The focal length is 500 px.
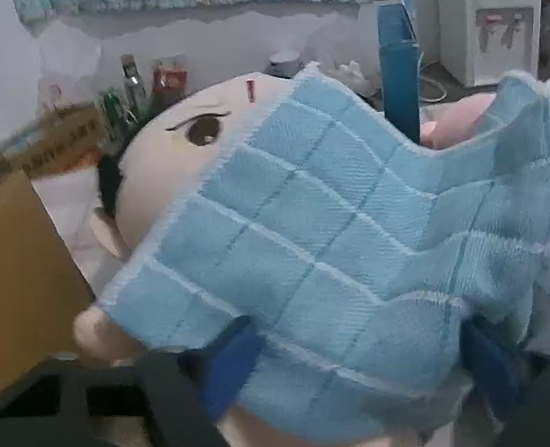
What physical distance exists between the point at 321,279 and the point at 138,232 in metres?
0.092

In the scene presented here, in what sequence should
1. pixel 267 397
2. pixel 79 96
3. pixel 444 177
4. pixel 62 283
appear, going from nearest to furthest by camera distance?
1. pixel 267 397
2. pixel 444 177
3. pixel 62 283
4. pixel 79 96

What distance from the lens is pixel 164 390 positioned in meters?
0.085

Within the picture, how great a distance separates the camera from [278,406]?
5.99 inches

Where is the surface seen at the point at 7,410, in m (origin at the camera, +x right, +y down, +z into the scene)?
(-0.050, 0.033, 0.076)

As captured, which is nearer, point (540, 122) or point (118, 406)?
point (118, 406)

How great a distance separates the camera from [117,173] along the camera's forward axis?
0.234 m

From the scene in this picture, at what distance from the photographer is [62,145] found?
48.75 inches

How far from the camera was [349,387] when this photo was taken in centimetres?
14.9

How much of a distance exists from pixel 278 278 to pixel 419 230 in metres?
0.056

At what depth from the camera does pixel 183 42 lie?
161.8cm

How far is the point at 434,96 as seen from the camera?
1439 millimetres

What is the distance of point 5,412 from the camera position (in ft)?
0.248

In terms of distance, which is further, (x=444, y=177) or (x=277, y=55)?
(x=277, y=55)

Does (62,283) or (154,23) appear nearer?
(62,283)

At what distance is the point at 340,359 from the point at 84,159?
1.298 metres

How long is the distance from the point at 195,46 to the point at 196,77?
0.119m

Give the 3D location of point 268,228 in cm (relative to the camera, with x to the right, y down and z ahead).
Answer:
(-0.2, 0.2, 18.2)

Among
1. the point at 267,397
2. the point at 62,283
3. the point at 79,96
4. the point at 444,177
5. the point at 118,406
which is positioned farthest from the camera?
the point at 79,96

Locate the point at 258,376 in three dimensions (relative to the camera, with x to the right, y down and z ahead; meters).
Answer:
(-0.006, 0.049, 0.154)

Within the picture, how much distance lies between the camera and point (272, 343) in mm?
156

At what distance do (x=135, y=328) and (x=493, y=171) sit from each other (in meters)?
0.143

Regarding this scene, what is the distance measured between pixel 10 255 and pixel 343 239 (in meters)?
0.138
